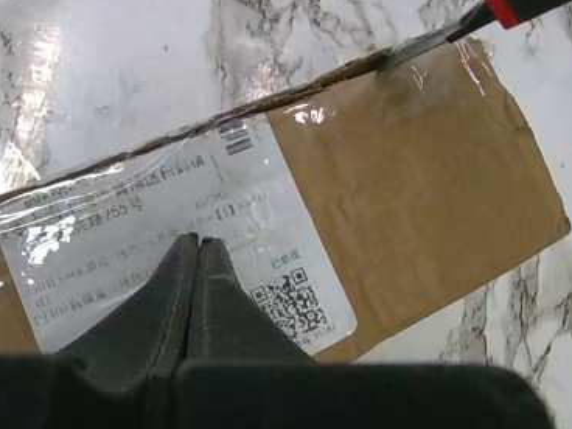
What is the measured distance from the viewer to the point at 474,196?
18.4 cm

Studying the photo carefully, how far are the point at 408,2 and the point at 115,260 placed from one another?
0.202 meters

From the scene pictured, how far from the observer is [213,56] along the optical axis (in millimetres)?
242

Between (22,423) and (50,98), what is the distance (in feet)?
0.668

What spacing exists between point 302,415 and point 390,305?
0.459 feet

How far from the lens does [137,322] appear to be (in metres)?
0.090

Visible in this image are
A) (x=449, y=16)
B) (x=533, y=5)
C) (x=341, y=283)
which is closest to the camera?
(x=533, y=5)

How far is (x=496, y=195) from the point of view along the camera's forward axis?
18.7 cm

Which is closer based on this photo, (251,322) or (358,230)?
(251,322)

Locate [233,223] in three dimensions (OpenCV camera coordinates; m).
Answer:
(-0.014, 0.002, 0.156)

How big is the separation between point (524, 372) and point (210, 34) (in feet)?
0.636

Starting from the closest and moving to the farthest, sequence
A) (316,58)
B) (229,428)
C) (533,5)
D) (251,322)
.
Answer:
(229,428) → (251,322) → (533,5) → (316,58)

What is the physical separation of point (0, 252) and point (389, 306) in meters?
0.102

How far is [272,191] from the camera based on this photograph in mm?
161

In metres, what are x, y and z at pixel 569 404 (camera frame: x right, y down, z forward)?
(0.121, 0.081, 0.278)

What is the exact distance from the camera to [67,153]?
8.40 inches

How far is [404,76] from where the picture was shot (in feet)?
0.601

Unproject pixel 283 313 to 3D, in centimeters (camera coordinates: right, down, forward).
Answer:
(-0.1, 2.5, 15.6)

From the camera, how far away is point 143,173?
0.153m

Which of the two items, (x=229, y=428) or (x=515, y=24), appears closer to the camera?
(x=229, y=428)

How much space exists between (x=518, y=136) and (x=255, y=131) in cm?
8.5

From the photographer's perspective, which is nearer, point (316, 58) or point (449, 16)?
point (316, 58)

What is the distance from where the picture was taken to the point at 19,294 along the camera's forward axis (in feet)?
0.471
